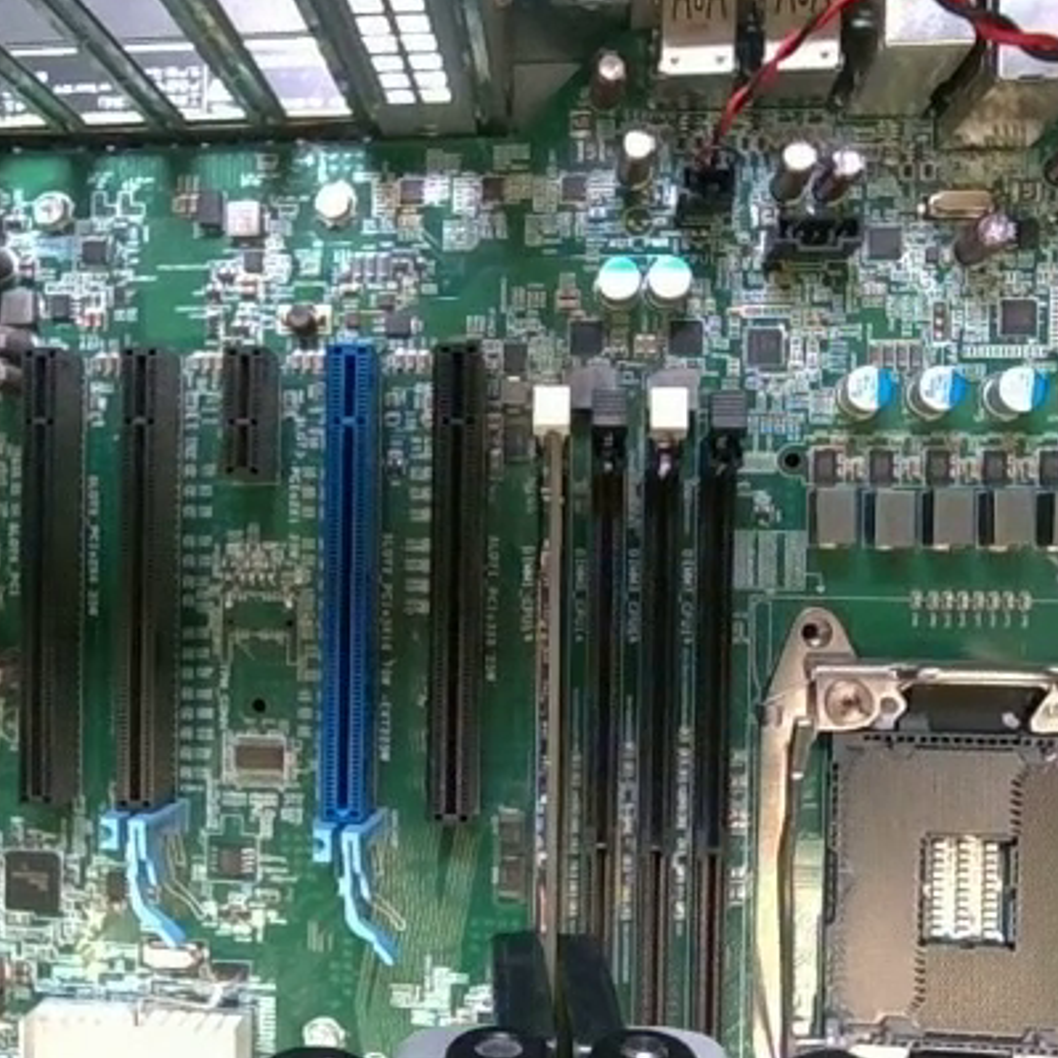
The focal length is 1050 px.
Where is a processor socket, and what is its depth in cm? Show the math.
Pixel: (974, 892)
Endpoints: (961, 1045), (977, 738)
Size in pixels = sqrt((977 - 961)^2 + (1045 - 738)^2) = 307 px
True size ≈ 5.7 cm
Depth = focal length * true size / size in pixels = 1050 * 5.7 / 307 = 19.5 cm
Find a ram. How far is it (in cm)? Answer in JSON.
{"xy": [552, 696], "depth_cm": 19.8}
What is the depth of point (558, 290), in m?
0.202
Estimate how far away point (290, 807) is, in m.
0.208
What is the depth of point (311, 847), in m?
0.208
